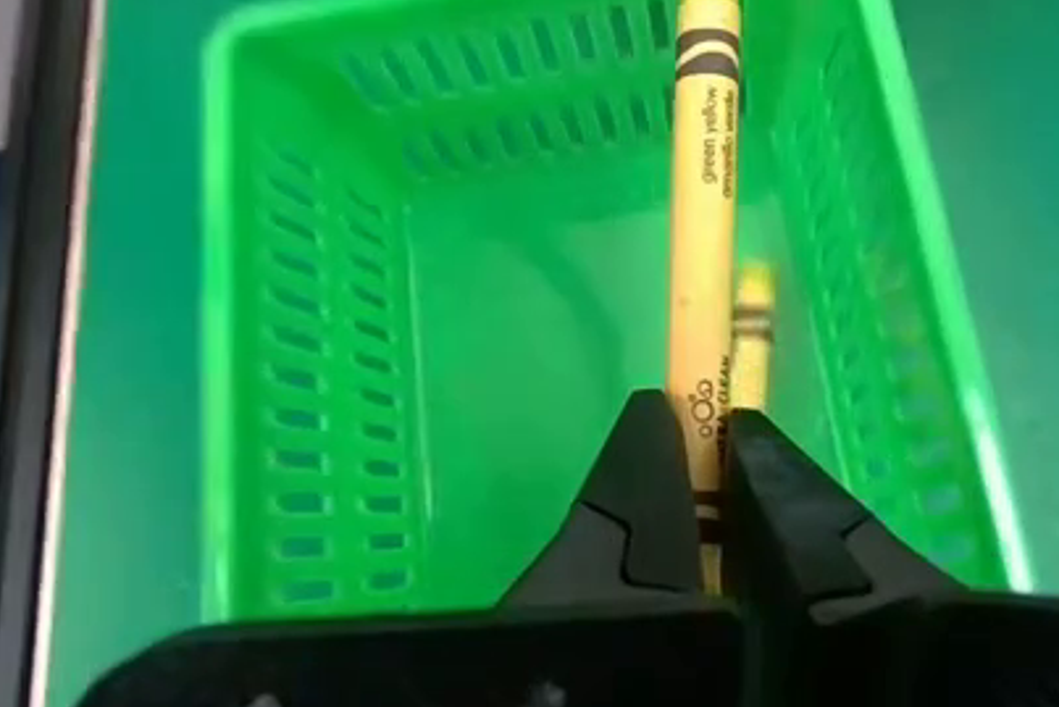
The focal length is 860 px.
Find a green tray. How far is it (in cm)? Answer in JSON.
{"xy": [298, 353], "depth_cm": 14.7}
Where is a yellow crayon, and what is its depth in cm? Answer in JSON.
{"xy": [702, 222], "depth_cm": 10.9}
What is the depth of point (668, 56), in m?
0.16
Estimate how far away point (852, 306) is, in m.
0.15
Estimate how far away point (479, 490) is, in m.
0.17
